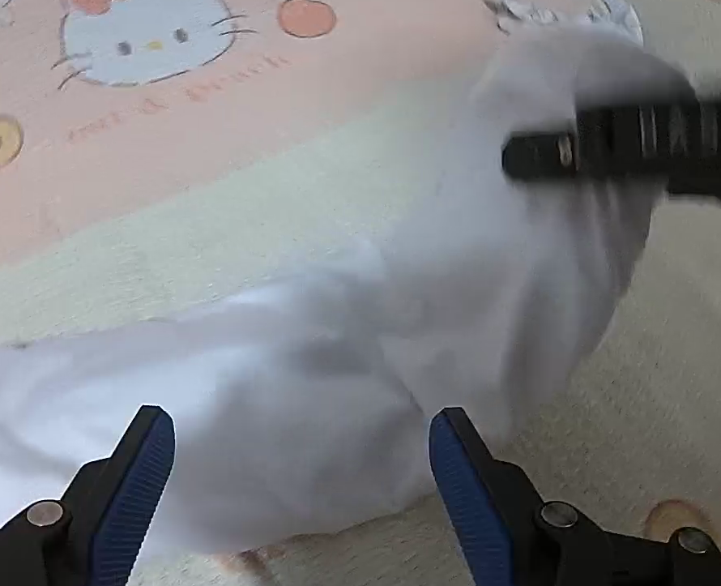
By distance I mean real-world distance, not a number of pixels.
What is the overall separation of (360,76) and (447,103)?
0.089 metres

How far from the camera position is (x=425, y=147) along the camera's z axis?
0.363 meters

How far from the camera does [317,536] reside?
0.194 meters

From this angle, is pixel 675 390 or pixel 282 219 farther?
pixel 282 219

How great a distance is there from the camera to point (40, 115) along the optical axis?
36.7 centimetres

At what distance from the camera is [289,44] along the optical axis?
0.467 metres

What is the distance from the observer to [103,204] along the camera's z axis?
32.5 centimetres

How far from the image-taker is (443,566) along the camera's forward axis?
0.185 m

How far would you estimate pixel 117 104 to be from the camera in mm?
394

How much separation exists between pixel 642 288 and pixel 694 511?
0.140 metres

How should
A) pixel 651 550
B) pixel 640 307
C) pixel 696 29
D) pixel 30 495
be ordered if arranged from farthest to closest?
pixel 696 29
pixel 640 307
pixel 30 495
pixel 651 550

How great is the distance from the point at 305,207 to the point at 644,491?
26.1 cm

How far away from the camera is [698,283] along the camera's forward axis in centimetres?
27.9

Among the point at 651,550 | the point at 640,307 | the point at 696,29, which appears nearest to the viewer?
the point at 651,550

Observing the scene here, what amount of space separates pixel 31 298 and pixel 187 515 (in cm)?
18.6

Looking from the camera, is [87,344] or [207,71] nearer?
[87,344]

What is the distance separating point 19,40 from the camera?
341 mm

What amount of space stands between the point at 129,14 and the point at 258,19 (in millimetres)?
135

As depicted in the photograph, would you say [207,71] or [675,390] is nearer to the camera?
[675,390]

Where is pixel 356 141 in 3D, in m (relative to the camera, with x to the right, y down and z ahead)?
(-0.001, -0.115, 0.368)

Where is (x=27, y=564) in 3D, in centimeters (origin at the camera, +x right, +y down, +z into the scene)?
(-5.0, 4.3, 5.6)

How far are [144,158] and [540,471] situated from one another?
34.7cm

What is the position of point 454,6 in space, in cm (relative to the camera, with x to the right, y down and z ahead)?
(12.3, -34.5, 53.2)
